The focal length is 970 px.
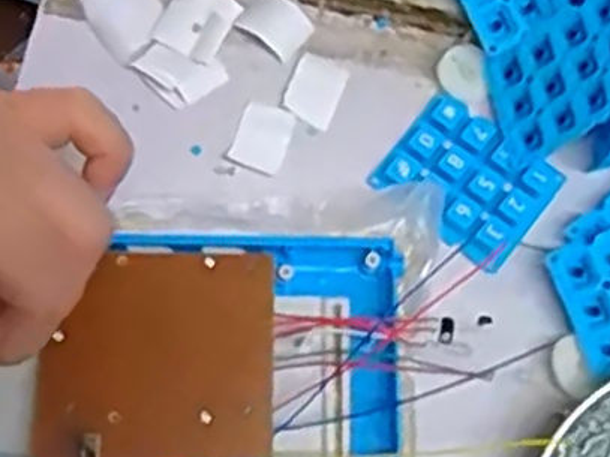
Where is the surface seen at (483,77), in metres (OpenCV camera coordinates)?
(0.070, -0.059, 0.384)

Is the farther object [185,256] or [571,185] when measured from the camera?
[571,185]

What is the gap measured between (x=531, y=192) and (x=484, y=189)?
0.70 inches

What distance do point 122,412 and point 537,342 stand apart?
0.151 m

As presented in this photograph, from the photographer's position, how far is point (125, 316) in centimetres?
31.2

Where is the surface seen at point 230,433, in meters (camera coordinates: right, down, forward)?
(-0.024, 0.064, 0.302)

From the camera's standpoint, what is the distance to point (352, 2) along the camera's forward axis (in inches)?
15.22

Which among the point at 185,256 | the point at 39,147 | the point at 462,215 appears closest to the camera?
the point at 39,147

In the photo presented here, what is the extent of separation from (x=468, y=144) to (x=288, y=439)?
0.137 meters

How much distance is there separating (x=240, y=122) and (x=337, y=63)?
1.88 inches

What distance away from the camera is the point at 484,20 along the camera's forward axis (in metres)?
0.378

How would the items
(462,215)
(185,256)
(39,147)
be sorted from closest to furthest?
(39,147) → (185,256) → (462,215)

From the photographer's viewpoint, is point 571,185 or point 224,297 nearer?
point 224,297

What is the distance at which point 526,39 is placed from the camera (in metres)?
0.376

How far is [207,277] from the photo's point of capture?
0.318 meters

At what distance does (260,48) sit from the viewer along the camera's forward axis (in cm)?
38.4

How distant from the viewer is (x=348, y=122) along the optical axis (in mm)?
380

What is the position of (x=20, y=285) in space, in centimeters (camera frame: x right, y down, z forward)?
(-7.9, 1.6, 26.5)

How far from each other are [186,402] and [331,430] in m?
0.047

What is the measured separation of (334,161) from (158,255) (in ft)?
0.287

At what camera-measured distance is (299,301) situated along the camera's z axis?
0.323 m

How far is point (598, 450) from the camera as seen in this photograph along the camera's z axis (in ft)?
1.099

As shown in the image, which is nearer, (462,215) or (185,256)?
(185,256)
